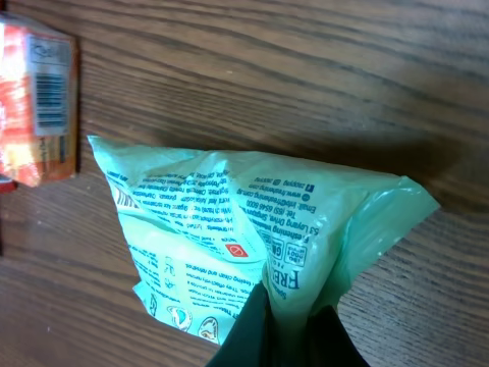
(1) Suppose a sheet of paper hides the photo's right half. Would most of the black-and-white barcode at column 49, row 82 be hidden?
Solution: no
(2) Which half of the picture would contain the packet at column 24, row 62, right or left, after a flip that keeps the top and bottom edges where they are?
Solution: right
